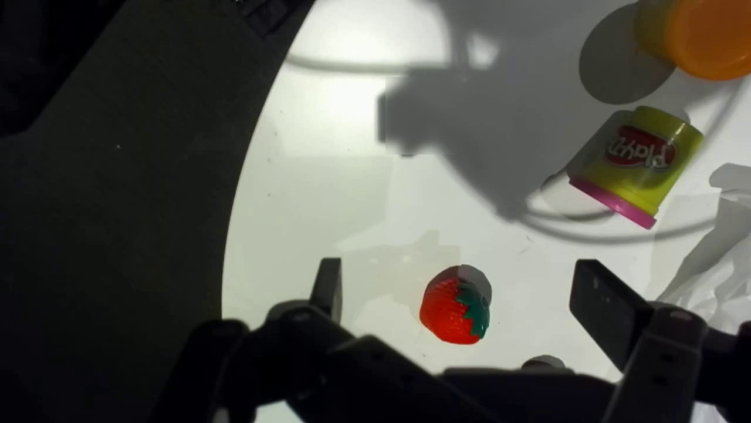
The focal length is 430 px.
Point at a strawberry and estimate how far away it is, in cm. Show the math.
Location: (455, 312)
Edge pixels: (423, 297), (487, 324)
Size in pixels = sqrt((487 - 423)^2 + (324 - 297)^2) = 69 px
Real size ≈ 4.7 cm
Distance from the camera = focal length * real size / size in pixels = 430 * 4.7 / 69 = 29.3 cm
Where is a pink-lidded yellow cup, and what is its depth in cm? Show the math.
Location: (629, 178)
Edge pixels: (609, 207), (664, 112)
Size in pixels = sqrt((664 - 609)^2 + (207 - 112)^2) = 110 px
Real size ≈ 5.6 cm
Distance from the camera = focal length * real size / size in pixels = 430 * 5.6 / 110 = 21.9 cm
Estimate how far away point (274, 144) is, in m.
0.286
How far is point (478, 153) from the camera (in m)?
0.275
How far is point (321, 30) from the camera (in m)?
0.252
